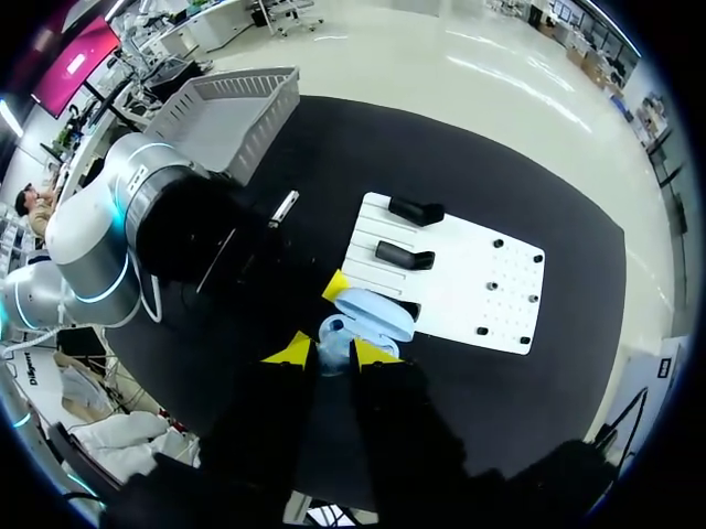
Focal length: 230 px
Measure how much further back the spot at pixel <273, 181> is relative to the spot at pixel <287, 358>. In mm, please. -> 247
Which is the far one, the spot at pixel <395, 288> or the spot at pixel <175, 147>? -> spot at pixel <175, 147>
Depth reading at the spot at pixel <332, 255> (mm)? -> 300
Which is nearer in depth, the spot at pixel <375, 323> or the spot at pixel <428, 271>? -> spot at pixel <375, 323>
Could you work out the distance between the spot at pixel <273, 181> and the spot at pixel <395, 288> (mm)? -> 238
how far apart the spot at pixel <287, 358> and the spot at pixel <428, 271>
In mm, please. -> 230
